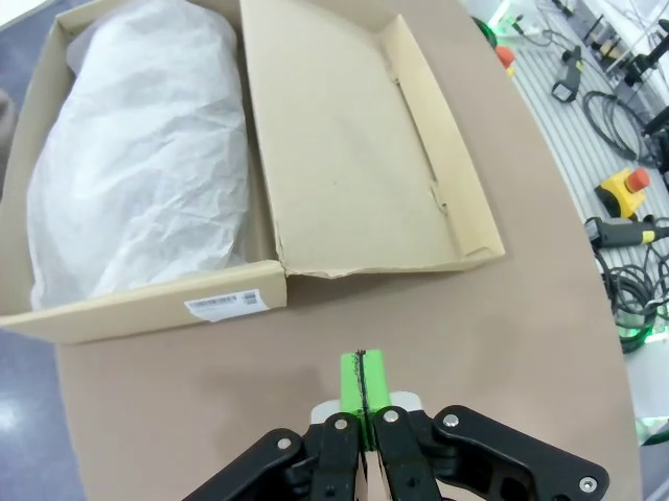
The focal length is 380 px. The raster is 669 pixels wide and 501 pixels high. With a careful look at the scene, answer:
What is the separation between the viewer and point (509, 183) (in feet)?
1.326

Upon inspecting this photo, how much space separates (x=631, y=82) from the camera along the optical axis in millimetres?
704

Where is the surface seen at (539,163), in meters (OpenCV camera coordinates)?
(0.255, -0.118, 0.421)

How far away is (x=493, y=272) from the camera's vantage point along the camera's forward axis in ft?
1.202

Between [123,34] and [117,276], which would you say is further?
[123,34]

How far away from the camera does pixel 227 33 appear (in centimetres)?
34.7

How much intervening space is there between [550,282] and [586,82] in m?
0.636

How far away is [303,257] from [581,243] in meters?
0.359

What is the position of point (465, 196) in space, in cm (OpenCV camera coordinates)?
(12.9, -6.1, 36.2)

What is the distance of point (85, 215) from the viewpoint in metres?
0.239

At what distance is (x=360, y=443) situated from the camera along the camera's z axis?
0.095 meters

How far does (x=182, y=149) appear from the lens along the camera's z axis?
0.876ft

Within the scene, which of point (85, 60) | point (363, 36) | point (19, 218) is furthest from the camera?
point (363, 36)

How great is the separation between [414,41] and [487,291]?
1.003 ft

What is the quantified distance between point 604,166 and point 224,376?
0.765 metres

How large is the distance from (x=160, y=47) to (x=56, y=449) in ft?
4.638

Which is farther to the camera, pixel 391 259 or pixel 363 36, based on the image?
pixel 363 36

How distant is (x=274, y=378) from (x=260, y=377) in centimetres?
1.2

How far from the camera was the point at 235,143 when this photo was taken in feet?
0.993

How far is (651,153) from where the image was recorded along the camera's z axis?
2.160 feet

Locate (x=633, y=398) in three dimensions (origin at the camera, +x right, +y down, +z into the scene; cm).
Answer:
(48.2, 22.9, 44.9)

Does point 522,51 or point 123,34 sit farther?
point 522,51

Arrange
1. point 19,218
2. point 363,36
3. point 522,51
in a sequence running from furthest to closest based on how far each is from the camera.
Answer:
point 522,51, point 363,36, point 19,218
